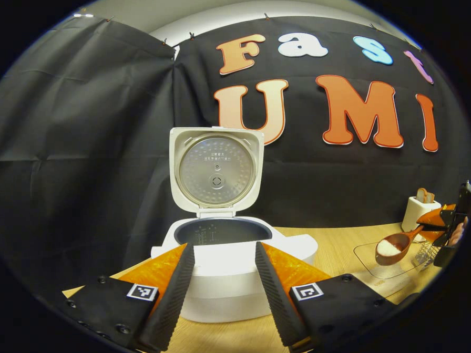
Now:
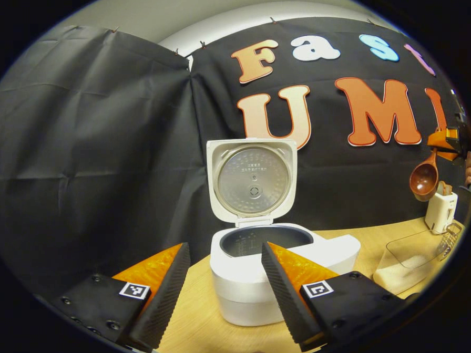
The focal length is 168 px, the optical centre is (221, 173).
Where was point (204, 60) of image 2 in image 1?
[189, 50]
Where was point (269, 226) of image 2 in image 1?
[230, 219]
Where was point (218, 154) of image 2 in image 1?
[181, 141]
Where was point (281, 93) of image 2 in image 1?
[259, 86]
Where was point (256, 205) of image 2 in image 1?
[219, 195]
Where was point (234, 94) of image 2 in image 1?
[212, 85]
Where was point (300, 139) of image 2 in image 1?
[273, 133]
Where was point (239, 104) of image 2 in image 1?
[216, 95]
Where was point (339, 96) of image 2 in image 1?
[318, 93]
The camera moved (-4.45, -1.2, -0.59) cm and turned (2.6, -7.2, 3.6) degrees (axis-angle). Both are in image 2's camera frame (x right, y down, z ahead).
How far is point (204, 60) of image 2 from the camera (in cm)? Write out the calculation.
Match in image 1: (189, 50)
Lens distortion: too large to triangulate
Depth by eye ≈ 93.8 cm
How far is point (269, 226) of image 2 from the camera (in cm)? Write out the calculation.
Match in image 1: (230, 219)
Lens distortion: too large to triangulate
Depth by eye ≈ 43.2 cm
